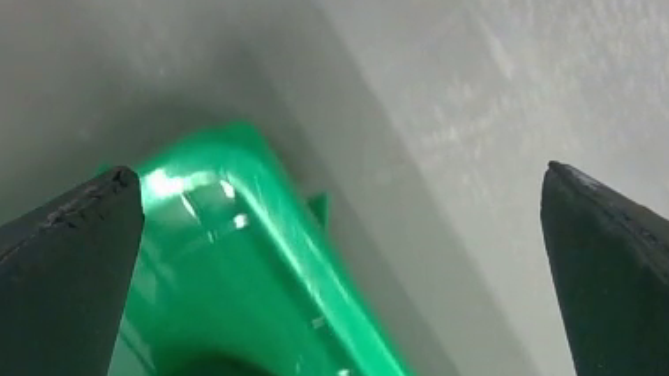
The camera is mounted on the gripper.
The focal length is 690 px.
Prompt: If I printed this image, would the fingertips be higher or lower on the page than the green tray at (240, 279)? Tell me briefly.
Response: In the image, the fingertips appear higher than the green tray at (240, 279).

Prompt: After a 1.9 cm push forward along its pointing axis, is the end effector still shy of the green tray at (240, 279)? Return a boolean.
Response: true

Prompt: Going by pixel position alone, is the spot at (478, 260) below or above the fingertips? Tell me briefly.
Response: The spot at (478, 260) appears below the fingertips in the picture.

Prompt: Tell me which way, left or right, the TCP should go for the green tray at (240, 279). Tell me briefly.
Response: The green tray at (240, 279) lies to the gripper's left.

